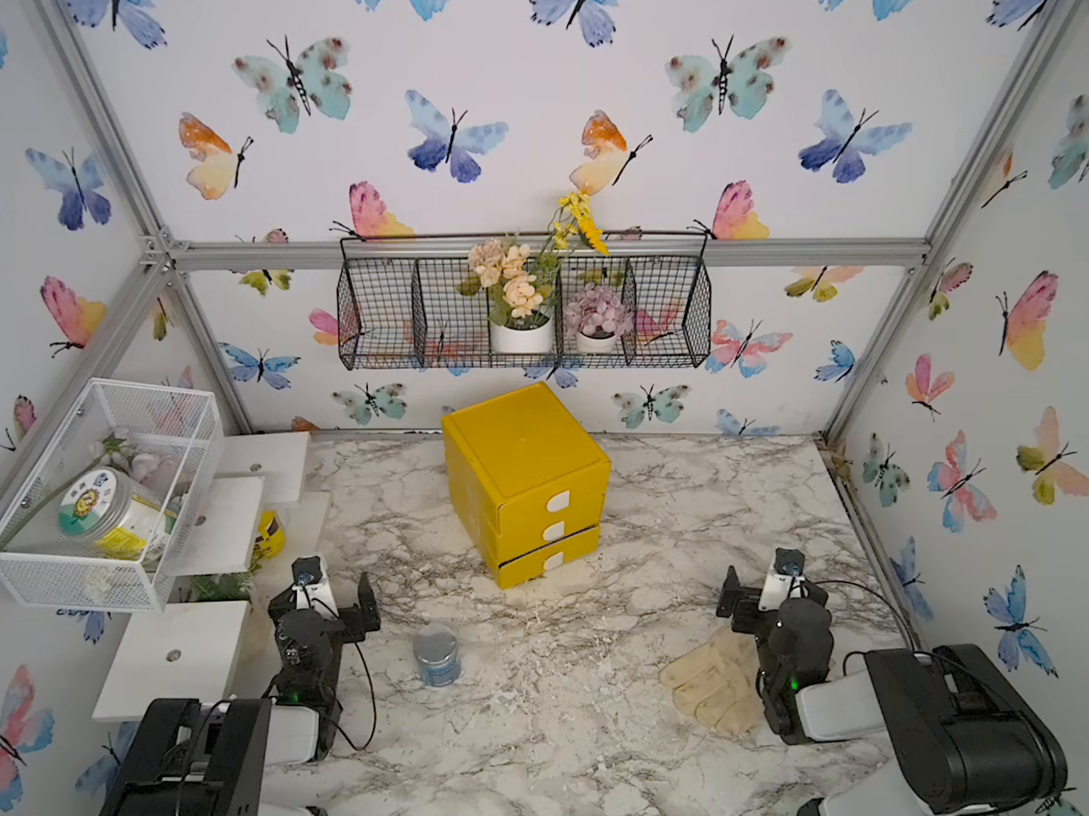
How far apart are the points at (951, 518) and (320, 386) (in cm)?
110.7
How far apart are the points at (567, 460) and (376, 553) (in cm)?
38.3
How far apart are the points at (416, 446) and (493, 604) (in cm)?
39.3
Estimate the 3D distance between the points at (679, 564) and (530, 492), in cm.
34.6
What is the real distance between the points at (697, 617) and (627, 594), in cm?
11.4
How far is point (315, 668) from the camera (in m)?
0.714
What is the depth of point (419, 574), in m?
1.038
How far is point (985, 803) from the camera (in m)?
0.498
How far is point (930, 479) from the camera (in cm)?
99.6
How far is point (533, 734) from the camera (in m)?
0.869
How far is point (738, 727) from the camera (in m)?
0.864
